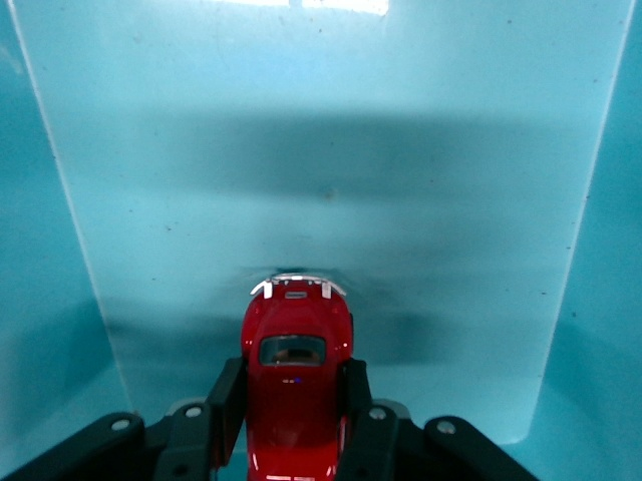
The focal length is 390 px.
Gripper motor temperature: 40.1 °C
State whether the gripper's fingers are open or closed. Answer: Closed around an object
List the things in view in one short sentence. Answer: A red toy car is held between black gripper fingers above a light blue bin.
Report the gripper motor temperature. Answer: 40.1 °C
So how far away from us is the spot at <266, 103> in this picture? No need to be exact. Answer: 15 centimetres
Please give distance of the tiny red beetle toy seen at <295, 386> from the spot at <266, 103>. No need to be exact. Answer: 11 centimetres
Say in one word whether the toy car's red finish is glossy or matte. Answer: Glossy
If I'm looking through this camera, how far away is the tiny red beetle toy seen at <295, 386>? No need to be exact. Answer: 14 centimetres
